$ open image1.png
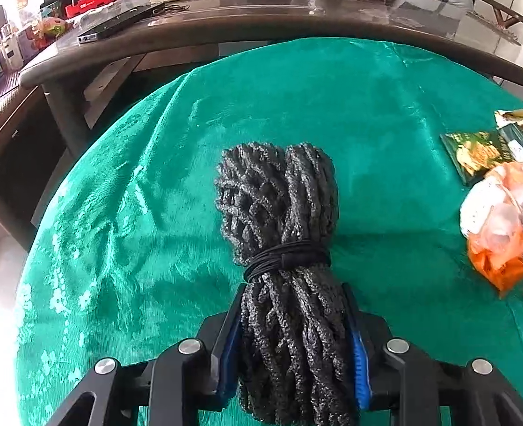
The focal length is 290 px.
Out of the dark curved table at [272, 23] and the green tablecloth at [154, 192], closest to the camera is the green tablecloth.
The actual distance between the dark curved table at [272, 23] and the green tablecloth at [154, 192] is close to 29.5 cm.
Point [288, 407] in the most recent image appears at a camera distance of 7.6 cm.
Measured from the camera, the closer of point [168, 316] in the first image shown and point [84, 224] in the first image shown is point [168, 316] in the first image shown.
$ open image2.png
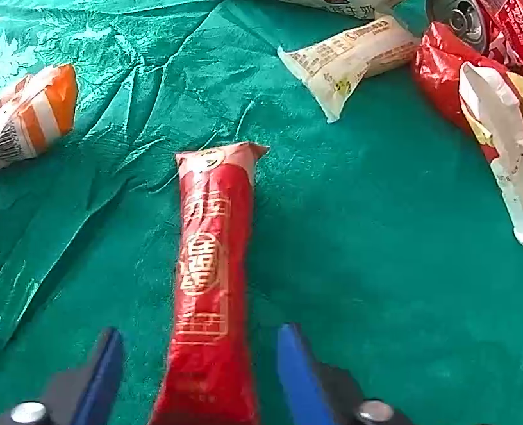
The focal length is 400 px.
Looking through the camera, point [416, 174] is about 18.1 cm away.
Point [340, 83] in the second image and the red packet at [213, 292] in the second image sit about 11.2 cm from each other.
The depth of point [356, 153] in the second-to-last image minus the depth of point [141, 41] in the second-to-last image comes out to -14.3 cm.
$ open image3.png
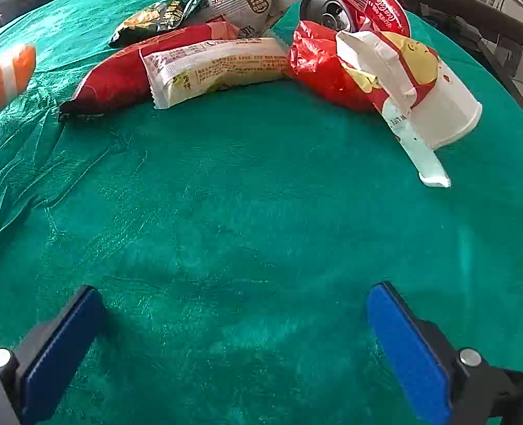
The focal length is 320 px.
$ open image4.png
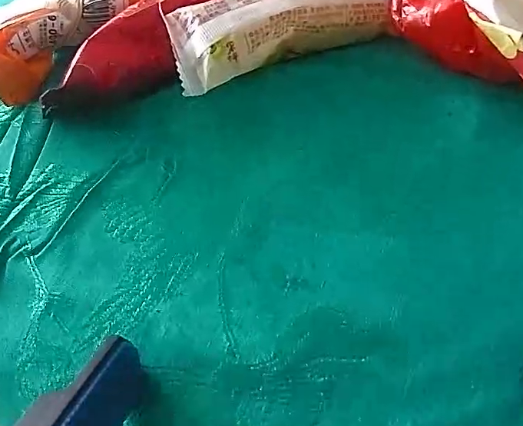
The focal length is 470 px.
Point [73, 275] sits 13.2 cm from the camera.
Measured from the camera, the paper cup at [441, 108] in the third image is 13.8 cm away.
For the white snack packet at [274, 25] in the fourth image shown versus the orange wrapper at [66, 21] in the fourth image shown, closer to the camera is the white snack packet.
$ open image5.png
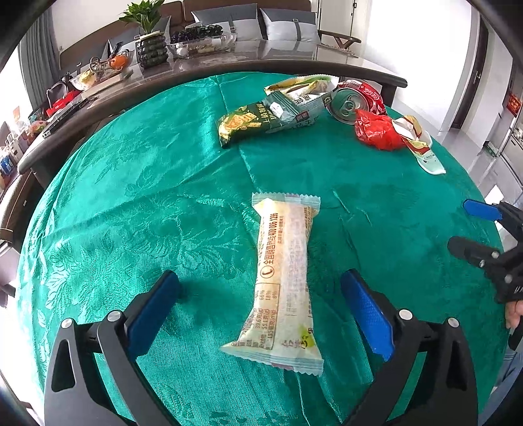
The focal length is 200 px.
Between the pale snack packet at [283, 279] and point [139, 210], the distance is 12.5 cm.
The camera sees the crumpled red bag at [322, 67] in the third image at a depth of 15.2 cm.
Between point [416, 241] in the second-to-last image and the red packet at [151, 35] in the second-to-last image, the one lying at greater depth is the red packet at [151, 35] in the second-to-last image.
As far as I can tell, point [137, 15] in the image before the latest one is 16.1 cm from the camera.
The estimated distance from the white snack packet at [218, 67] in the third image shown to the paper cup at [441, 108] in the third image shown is 11.8 cm.
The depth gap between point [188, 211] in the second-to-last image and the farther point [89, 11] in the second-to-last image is 4.0 cm.
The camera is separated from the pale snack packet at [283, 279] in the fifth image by 8.0 cm.
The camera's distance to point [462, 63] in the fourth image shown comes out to 15.0 cm.
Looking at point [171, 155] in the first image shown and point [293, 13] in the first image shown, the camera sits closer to point [171, 155] in the first image shown.
